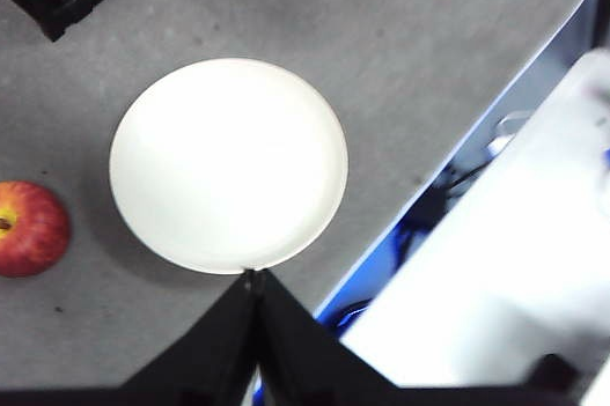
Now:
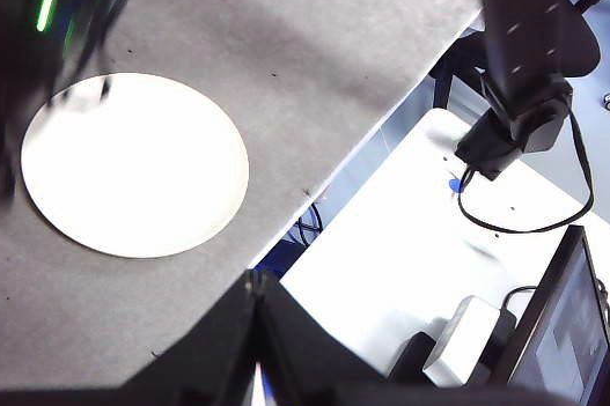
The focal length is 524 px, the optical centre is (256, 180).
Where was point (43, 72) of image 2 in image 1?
moved
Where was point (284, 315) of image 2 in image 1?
on the gripper
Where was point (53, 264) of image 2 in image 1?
[148, 278]
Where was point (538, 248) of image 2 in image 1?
out of view
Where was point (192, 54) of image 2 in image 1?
[283, 21]
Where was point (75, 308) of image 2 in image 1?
[170, 325]
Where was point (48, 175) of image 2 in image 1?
[136, 184]
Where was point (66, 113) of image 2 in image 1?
[151, 112]
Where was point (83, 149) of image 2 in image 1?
[171, 151]
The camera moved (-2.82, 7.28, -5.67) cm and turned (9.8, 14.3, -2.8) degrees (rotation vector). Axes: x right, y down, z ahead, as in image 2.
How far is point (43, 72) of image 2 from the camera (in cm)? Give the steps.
Same point in image 1: it moved, so can't triangulate
Depth by eye ~ 25.6 cm
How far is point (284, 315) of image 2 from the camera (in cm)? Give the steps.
Same point in image 1: it moves with the camera, so can't triangulate
Depth by eye ~ 10.2 cm
